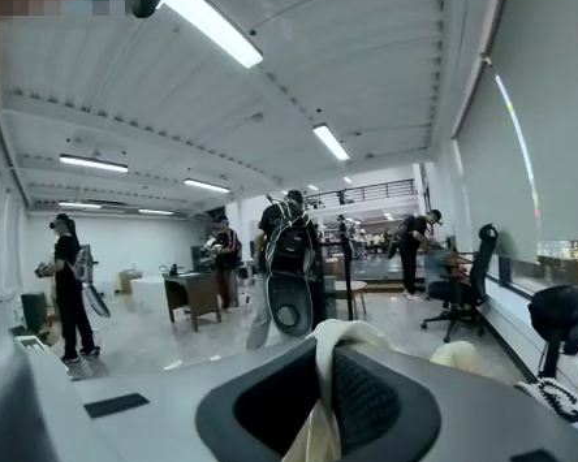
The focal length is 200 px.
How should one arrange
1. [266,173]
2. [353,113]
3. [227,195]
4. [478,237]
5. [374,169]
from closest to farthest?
[478,237] < [353,113] < [374,169] < [266,173] < [227,195]

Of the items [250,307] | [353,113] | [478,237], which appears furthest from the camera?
[250,307]

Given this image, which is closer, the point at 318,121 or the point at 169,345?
the point at 169,345

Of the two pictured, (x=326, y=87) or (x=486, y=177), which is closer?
(x=486, y=177)

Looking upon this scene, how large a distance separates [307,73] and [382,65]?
0.813m

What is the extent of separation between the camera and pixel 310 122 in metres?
2.795

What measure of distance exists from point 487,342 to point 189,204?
6920 mm

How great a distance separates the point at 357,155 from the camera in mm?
3810

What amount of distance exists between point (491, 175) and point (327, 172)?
3384 mm

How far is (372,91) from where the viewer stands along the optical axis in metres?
2.071

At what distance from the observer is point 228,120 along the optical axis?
2.710 metres

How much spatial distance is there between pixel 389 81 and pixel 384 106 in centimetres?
47.2

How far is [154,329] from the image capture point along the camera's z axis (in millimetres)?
2469

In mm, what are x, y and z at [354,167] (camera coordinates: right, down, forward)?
(1415, -1436, 4100)

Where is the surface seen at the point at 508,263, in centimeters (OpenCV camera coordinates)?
(226.6, 30.7, 127.1)

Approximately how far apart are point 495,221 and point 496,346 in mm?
1262

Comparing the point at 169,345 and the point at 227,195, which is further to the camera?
the point at 227,195

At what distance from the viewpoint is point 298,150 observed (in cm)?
366.7

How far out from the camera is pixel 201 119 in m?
2.613

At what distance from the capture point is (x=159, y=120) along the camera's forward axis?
2.471 meters

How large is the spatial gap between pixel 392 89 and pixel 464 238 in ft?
7.636

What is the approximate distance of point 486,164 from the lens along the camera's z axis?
56.64 inches

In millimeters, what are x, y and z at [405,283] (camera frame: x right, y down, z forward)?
(1861, 837, 2741)
